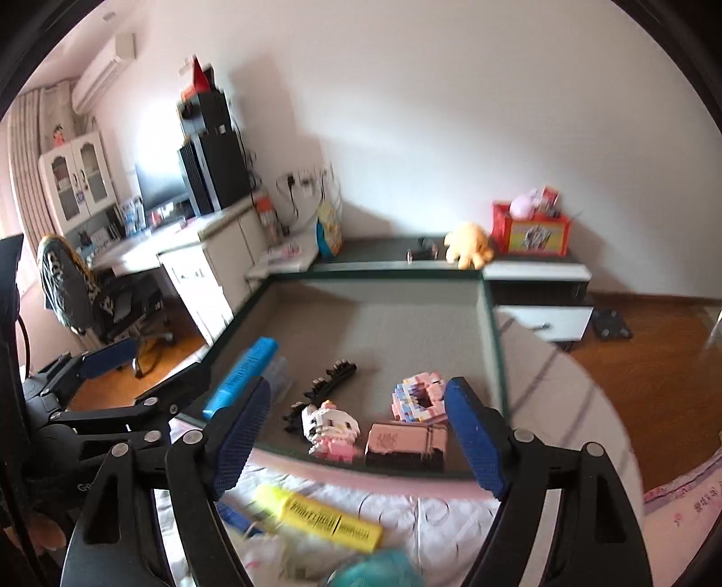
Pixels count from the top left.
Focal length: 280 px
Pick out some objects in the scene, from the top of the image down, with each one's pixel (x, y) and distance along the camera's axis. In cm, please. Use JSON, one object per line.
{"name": "black computer tower", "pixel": [215, 173], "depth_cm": 94.9}
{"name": "red toy box", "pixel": [542, 234], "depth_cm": 90.5}
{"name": "orange plush toy", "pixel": [468, 244], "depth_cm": 94.1}
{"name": "teal plastic object", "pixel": [325, 251], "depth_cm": 119.8}
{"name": "blue highlighter", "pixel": [256, 359], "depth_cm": 24.4}
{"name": "pink block toy", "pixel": [418, 398], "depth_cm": 21.1}
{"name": "white pink toy figure", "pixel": [333, 434], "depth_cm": 19.3}
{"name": "yellow highlighter", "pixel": [301, 513], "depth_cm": 15.9}

